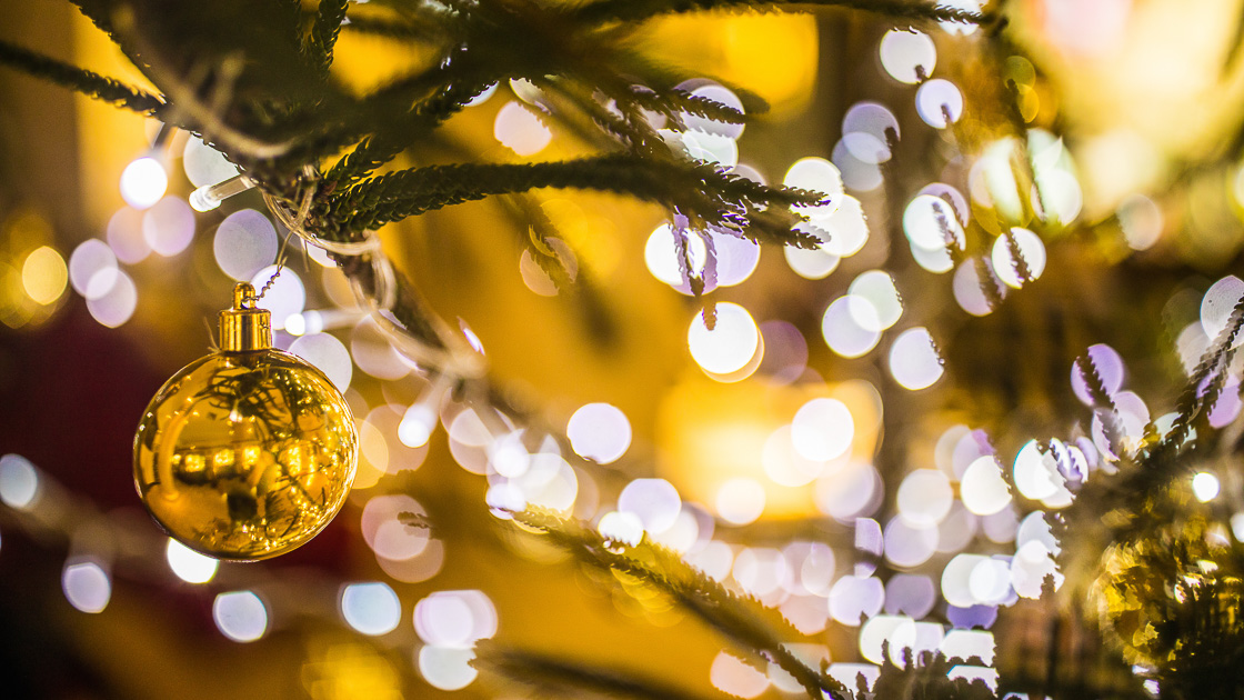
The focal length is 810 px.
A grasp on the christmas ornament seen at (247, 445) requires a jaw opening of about 65 mm.
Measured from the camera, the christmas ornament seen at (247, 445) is 237 mm away.
